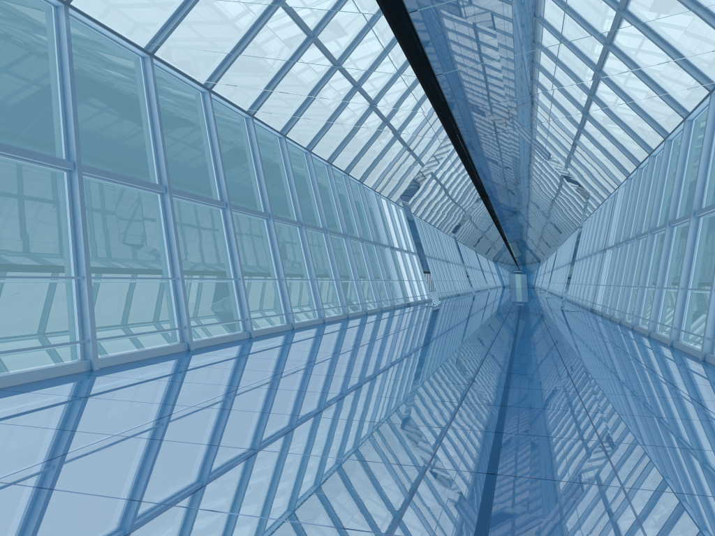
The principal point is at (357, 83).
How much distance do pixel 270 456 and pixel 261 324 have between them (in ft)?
96.3

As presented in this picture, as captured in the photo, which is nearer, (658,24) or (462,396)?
(462,396)

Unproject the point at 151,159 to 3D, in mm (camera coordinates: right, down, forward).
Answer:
(-14596, 5369, 41961)

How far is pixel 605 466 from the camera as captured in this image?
3.38 metres

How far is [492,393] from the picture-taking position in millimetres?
5485

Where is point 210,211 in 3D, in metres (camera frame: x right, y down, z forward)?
(-9.03, 7.87, 36.33)

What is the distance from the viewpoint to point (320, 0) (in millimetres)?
6011

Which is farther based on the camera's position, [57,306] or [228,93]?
[57,306]

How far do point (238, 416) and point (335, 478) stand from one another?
5.18 feet

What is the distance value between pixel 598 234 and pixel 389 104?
16153 mm

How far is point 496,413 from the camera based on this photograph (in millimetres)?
4679

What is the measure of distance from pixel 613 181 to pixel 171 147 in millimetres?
30351

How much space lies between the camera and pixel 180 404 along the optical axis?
15.6ft

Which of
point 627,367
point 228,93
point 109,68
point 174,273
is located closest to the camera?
point 627,367

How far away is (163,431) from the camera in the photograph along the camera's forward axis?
393 cm

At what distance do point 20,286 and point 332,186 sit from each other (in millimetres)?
35747

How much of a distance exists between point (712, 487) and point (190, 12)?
6472 mm

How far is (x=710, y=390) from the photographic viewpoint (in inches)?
233

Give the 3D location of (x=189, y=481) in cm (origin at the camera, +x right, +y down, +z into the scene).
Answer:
(-85, 201, 300)

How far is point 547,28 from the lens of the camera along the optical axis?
6.97 m

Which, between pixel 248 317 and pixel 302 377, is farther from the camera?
pixel 248 317

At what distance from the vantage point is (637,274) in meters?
24.4

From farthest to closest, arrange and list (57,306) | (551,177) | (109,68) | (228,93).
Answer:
1. (109,68)
2. (57,306)
3. (551,177)
4. (228,93)
